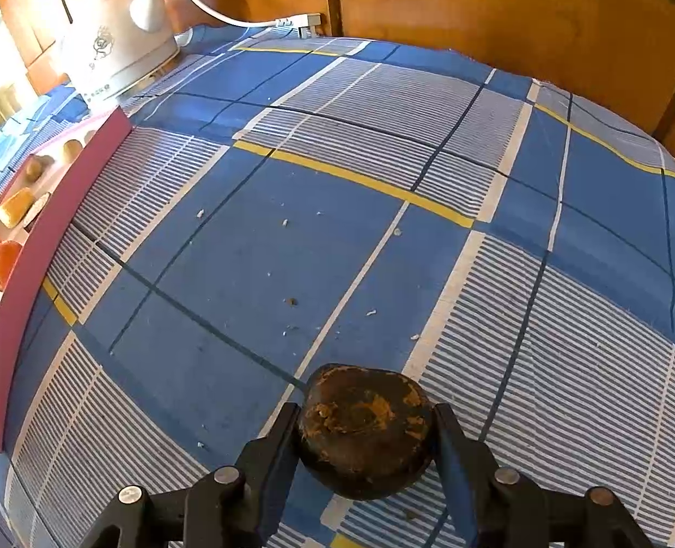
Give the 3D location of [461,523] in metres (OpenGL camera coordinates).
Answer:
(0.031, -0.062, -0.063)

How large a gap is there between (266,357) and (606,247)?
0.633 ft

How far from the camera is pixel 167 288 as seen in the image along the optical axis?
0.162m

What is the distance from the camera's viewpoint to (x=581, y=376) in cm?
11.6

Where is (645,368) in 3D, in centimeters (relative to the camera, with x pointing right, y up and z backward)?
(15.6, -4.1, -11.0)

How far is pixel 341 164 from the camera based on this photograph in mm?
194

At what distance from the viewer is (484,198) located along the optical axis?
171mm

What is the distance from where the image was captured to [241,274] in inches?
6.35

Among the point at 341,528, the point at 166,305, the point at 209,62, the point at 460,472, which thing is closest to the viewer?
the point at 460,472

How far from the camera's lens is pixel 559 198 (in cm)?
16.8

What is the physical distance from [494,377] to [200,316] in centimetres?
13.6

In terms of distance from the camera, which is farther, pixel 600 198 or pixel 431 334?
pixel 600 198

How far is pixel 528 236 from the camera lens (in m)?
0.155

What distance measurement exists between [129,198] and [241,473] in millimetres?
215

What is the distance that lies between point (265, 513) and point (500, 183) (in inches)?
7.63

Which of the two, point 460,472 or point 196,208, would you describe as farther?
point 196,208

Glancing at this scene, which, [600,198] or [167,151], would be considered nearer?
[600,198]

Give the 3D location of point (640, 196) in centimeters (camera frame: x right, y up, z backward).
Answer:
(21.7, 6.8, -16.5)

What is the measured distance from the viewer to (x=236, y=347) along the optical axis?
0.141m

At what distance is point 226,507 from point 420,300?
0.370ft

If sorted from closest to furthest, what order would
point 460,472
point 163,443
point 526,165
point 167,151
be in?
point 460,472 → point 163,443 → point 526,165 → point 167,151

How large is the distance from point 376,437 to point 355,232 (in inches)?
4.02

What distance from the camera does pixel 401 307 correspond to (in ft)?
0.470
